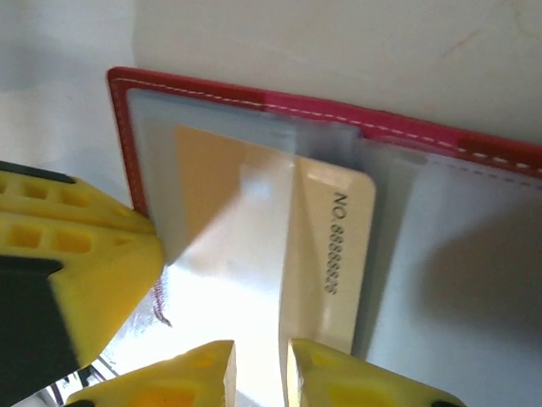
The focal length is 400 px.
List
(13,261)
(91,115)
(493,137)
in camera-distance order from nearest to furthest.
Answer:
(493,137)
(13,261)
(91,115)

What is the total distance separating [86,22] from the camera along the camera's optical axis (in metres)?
0.125

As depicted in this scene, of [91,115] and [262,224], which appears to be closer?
[262,224]

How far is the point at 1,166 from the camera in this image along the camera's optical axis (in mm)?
128

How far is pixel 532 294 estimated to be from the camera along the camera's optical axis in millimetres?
68

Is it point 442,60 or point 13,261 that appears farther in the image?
point 13,261

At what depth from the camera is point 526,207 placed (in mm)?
63

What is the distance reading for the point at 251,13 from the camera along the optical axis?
8.5cm

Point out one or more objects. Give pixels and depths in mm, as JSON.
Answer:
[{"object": "yellow-tan credit card", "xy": [334, 268], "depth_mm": 89}]

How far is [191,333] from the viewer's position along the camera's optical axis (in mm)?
152

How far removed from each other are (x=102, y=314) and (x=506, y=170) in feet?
0.337

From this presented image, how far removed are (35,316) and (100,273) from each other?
18mm

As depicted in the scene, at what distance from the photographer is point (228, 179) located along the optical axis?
0.329 feet

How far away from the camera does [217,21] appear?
9.2 centimetres

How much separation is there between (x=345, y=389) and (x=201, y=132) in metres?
0.067

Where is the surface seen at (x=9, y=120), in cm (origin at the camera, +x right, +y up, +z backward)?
(-13.9, 4.4, -20.6)

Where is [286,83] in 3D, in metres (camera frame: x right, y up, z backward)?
(0.003, 0.026, -0.086)

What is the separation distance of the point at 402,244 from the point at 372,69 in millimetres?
34
